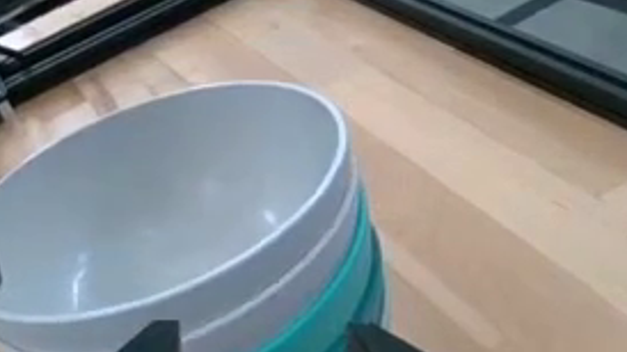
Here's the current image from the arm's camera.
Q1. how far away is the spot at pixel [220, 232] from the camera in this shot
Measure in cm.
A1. 33.3

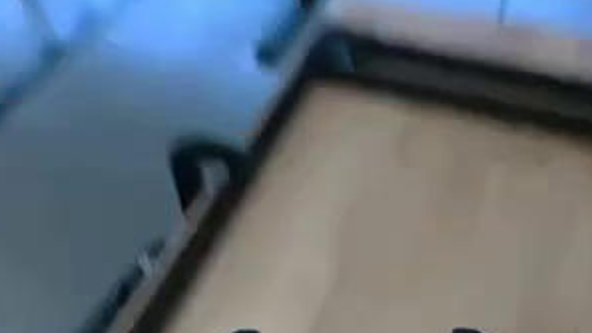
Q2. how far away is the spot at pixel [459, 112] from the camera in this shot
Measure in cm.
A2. 64.9

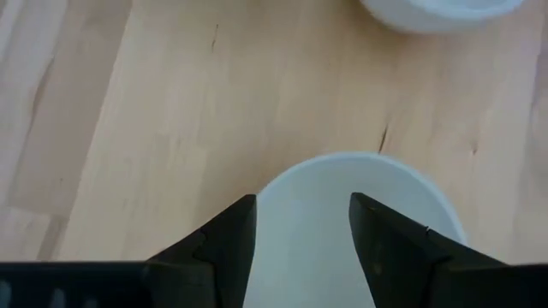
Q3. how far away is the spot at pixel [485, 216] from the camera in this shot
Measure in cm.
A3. 25.7

